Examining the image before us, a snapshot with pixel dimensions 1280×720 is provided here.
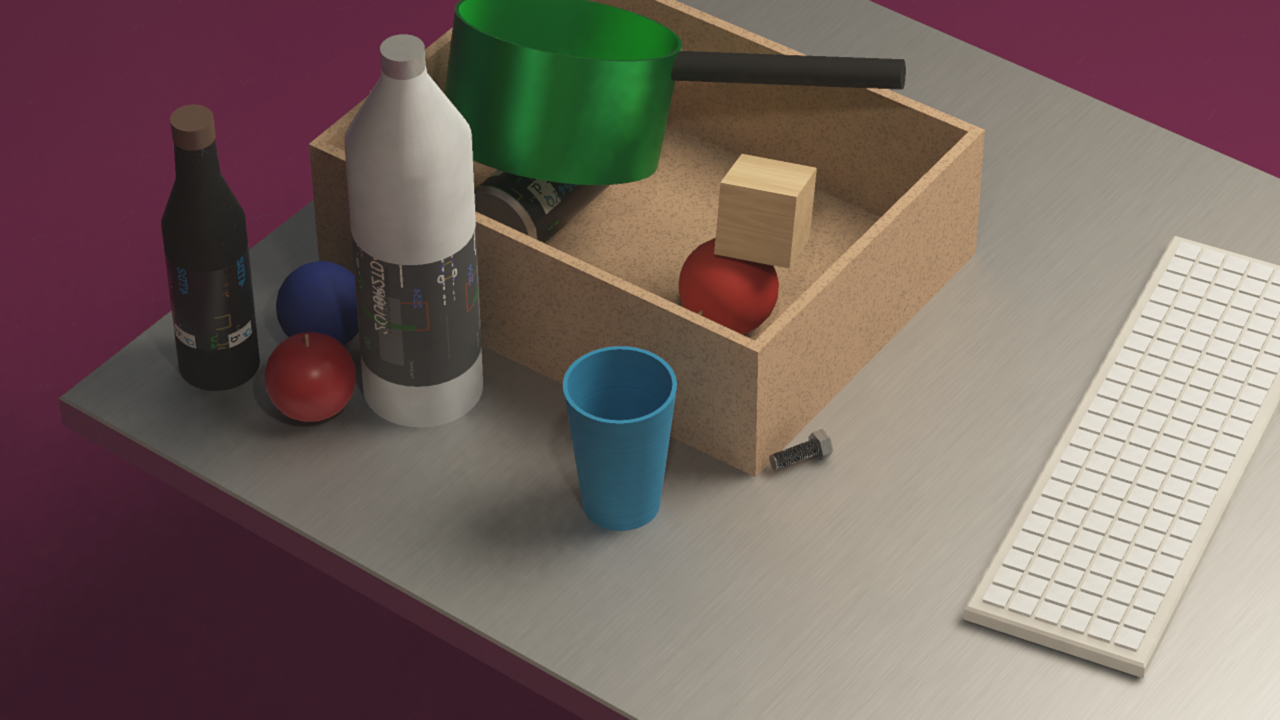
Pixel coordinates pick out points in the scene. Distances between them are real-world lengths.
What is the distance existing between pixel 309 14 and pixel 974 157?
147.8 cm

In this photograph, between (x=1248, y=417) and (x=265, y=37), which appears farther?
(x=265, y=37)

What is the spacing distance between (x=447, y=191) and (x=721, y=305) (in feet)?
0.849

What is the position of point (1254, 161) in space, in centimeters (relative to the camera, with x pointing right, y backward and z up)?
(64.5, -384.1, 20.8)

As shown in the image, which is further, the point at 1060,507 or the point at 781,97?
the point at 781,97

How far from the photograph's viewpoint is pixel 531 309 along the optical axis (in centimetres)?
265.6

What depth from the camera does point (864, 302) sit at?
265.1cm

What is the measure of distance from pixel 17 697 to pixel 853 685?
108.7 cm

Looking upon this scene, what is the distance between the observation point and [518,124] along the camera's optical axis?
8.654ft

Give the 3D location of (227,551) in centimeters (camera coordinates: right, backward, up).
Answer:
(-38.6, -342.3, -17.9)

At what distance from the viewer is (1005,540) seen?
8.344ft

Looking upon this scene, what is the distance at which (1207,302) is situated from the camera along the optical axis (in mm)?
2723

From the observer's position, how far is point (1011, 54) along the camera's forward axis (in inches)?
156.67

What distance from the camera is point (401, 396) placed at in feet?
8.641

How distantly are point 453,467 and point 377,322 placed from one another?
119 mm

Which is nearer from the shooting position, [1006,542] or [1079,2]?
[1006,542]

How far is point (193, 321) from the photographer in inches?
103.88
